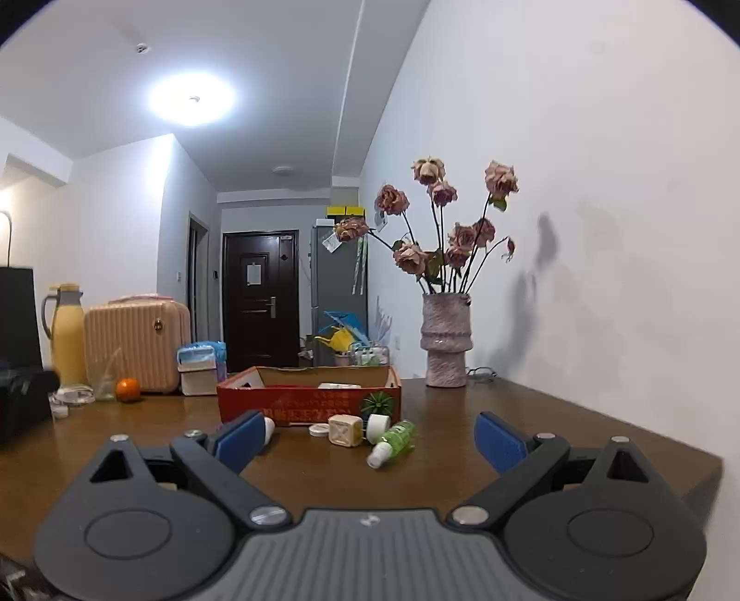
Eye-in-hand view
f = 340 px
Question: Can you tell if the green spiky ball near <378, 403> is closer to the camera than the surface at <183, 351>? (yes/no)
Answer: yes

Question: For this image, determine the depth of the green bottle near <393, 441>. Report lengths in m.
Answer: 0.448 m

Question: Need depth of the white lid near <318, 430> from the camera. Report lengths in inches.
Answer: 21.4 in

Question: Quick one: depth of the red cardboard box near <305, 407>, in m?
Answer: 0.570 m

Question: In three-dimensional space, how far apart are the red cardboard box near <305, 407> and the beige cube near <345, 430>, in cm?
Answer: 11.1 cm

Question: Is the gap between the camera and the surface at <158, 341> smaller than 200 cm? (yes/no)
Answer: yes

